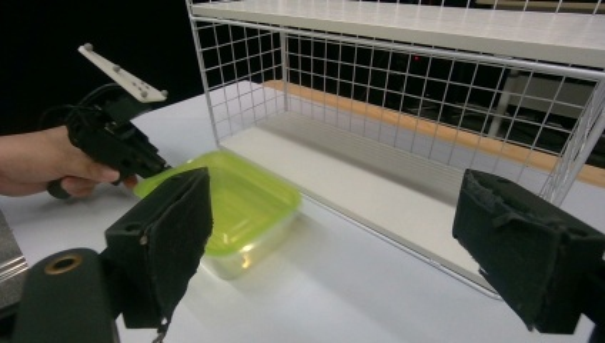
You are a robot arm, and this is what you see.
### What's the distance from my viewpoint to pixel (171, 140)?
50.8cm

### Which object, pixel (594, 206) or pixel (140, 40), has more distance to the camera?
pixel (140, 40)

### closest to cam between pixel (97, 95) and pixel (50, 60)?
pixel (97, 95)

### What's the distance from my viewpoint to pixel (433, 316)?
24.9cm

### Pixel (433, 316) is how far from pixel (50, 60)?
93.5cm

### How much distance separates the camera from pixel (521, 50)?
18.7cm

